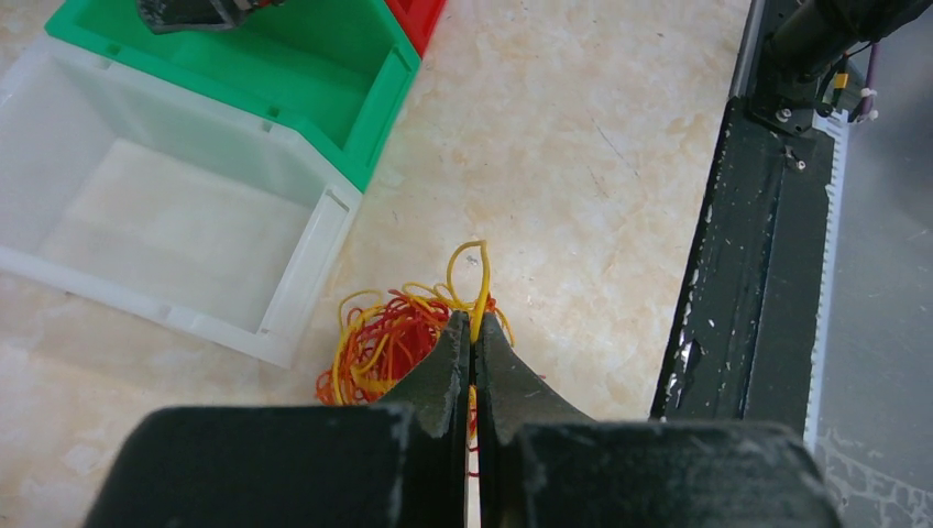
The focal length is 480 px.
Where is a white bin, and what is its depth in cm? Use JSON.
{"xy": [179, 208], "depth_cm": 31.3}
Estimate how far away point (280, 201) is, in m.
0.331
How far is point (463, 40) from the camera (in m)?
0.413
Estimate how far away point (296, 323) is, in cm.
28.5
